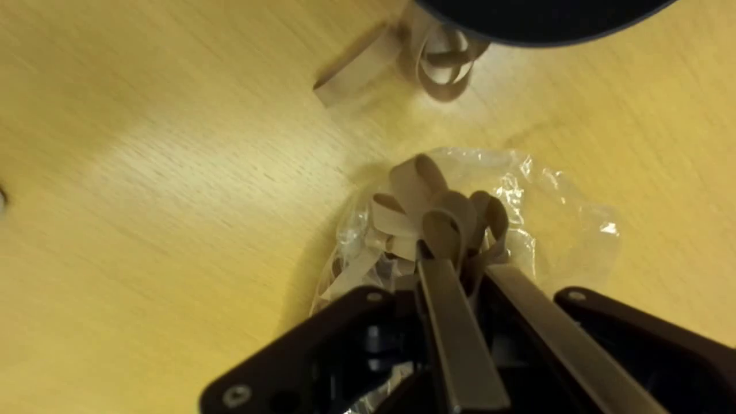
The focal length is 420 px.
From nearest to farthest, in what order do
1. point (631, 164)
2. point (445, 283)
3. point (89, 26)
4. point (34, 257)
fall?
point (445, 283) → point (89, 26) → point (631, 164) → point (34, 257)

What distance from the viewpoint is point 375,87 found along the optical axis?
24.1 centimetres

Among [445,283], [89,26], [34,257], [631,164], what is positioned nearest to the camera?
[445,283]

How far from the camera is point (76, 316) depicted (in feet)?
1.084

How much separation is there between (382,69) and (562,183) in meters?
0.140

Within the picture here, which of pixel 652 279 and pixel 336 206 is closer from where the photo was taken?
pixel 336 206

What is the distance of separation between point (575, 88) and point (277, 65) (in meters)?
0.171

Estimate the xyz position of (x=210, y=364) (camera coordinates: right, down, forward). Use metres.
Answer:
(-0.136, 0.133, 0.361)

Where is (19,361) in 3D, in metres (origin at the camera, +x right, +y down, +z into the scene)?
(-0.295, 0.129, 0.356)

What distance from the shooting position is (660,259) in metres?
0.314

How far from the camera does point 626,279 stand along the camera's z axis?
32.3cm

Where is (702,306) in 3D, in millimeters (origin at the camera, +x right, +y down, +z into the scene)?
(270, 79, 343)

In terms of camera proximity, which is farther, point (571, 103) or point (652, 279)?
point (652, 279)

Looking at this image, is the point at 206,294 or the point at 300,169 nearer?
the point at 300,169

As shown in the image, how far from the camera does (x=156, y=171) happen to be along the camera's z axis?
267 millimetres

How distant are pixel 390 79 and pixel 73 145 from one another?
196 millimetres

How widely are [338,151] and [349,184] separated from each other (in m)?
0.024

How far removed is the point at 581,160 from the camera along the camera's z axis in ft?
0.880

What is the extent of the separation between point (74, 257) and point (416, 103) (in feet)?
0.861

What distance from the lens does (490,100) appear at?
246 millimetres

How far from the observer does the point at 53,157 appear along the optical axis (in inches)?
10.27

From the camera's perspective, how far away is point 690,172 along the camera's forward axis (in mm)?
275

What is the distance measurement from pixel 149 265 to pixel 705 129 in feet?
1.245
